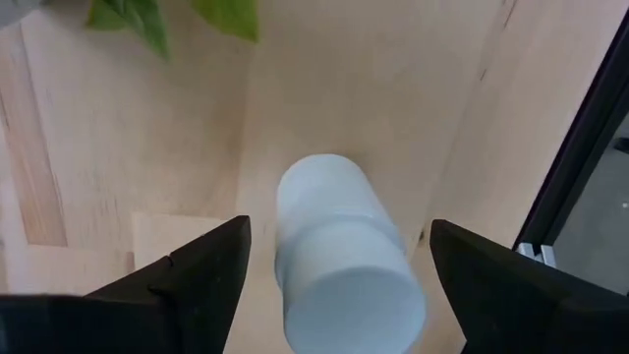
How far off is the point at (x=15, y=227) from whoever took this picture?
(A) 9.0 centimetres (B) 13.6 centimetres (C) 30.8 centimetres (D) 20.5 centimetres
B
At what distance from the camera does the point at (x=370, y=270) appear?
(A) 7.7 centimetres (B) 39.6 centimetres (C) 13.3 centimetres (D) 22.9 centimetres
A
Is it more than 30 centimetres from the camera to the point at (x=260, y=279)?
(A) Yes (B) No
B
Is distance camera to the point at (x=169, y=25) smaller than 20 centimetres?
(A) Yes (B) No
A
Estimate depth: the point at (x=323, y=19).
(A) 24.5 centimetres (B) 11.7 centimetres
B
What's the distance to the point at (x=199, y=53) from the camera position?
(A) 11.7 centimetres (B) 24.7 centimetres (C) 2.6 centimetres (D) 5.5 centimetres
A
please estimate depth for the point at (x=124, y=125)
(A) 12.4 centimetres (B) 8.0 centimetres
A
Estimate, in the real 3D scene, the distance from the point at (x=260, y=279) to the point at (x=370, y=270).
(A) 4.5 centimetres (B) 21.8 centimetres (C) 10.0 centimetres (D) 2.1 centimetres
C
